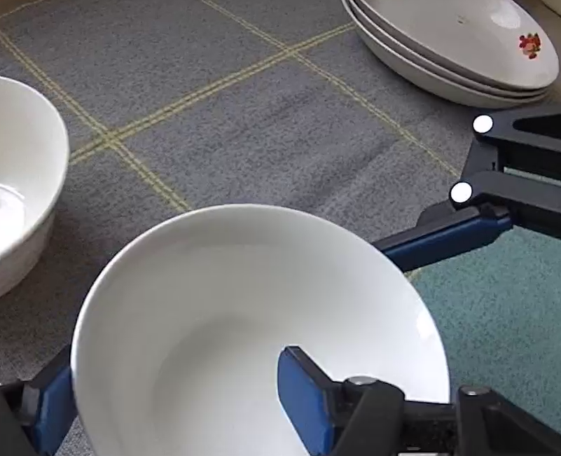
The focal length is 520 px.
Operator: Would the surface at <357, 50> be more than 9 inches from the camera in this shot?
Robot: yes
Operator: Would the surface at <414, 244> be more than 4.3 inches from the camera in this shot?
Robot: yes
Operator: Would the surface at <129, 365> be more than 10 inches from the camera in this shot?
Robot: no
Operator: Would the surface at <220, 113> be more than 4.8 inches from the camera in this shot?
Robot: yes
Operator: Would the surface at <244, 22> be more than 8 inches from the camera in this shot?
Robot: yes
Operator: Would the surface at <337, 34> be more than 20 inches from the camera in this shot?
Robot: no
